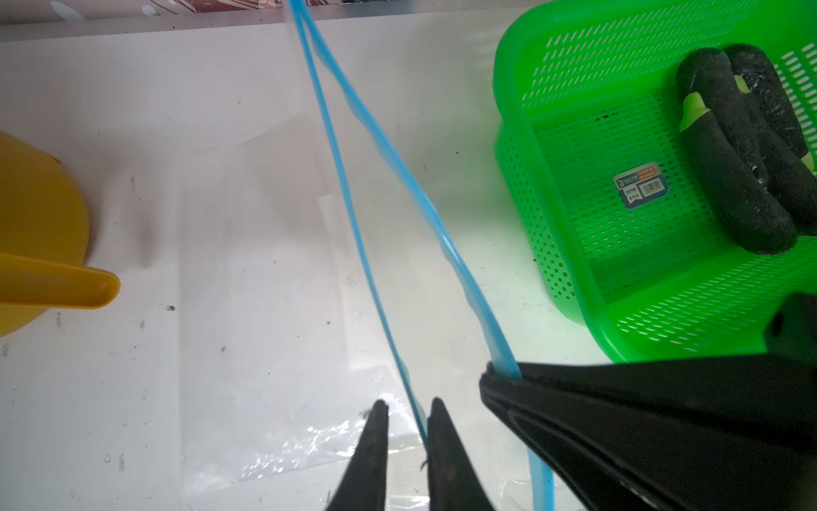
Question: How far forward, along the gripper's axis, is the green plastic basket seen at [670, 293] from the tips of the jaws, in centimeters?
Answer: Something like 16.2 cm.

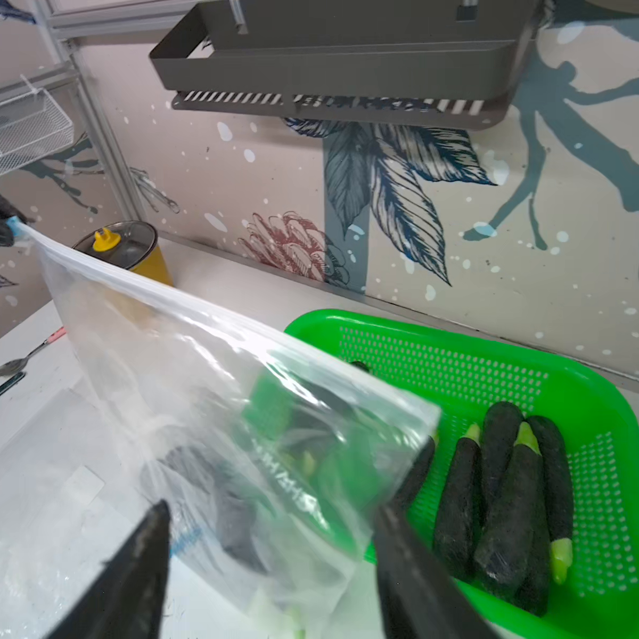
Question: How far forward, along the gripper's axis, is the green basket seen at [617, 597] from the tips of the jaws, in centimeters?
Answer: Something like 10.3 cm.

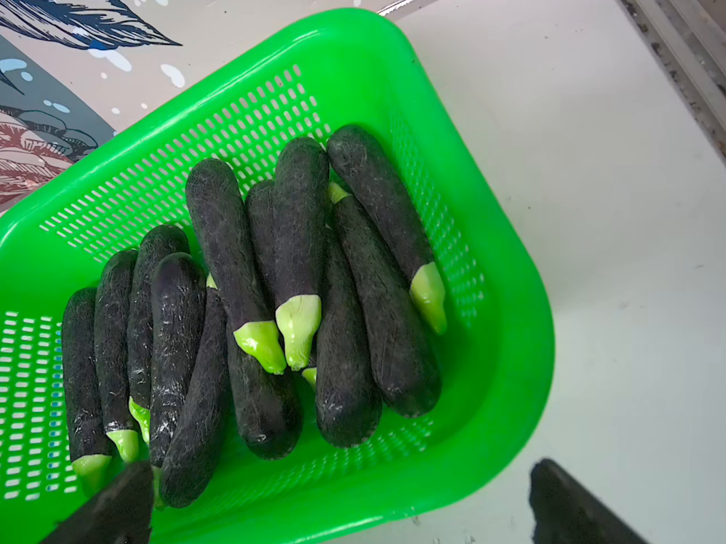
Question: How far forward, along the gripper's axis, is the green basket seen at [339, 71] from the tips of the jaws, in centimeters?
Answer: Something like 22.4 cm.

